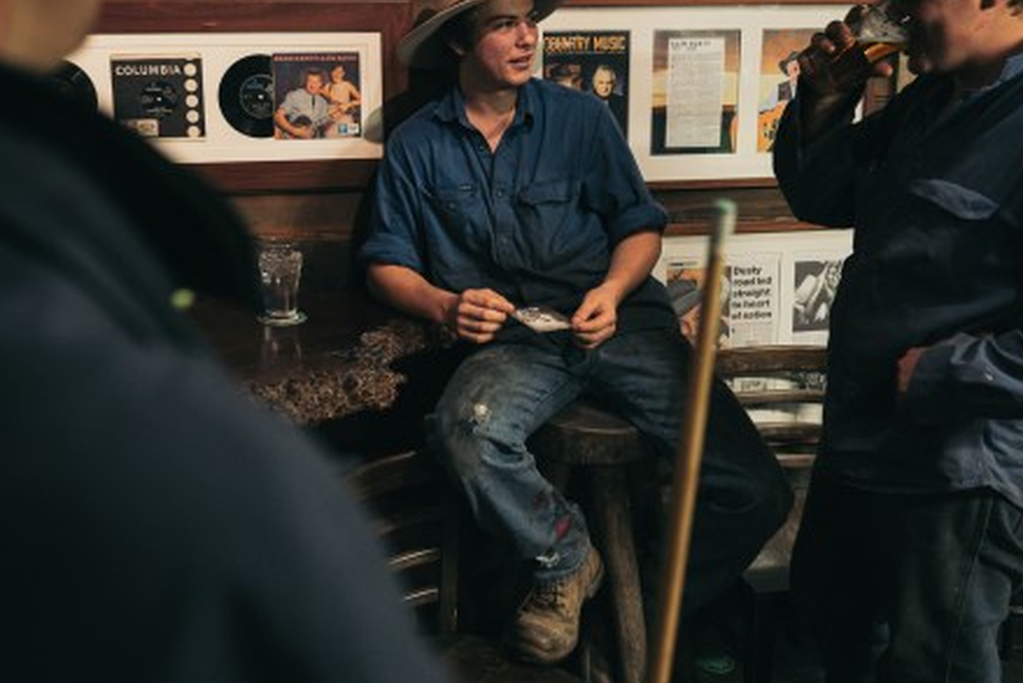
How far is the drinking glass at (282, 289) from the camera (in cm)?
276.2
